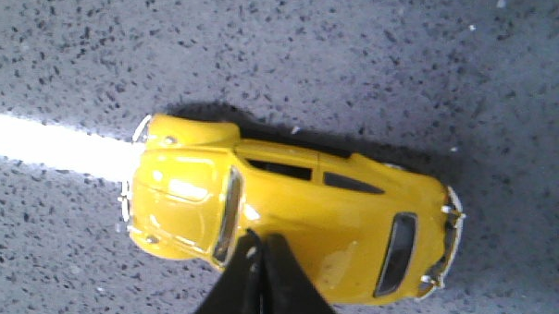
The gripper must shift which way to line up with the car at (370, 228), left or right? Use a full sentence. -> With respect to the fingers, the car at (370, 228) is located on the right.
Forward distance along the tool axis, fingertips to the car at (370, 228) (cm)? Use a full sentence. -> The axial distance from the jaws to the car at (370, 228) is 1.4 cm.
